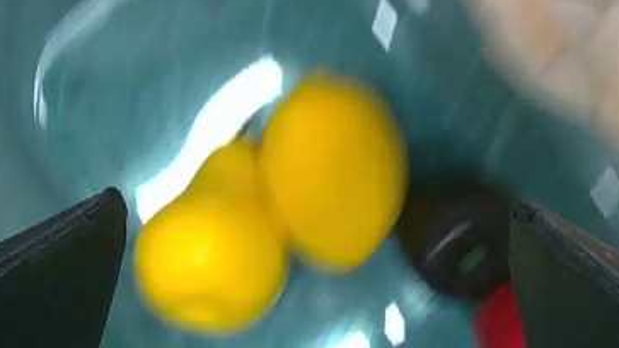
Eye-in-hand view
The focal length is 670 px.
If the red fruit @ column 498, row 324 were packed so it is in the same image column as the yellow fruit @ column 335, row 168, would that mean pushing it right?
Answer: No.
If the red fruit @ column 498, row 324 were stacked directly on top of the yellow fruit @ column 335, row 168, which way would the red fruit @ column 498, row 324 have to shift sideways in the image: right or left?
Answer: Left.
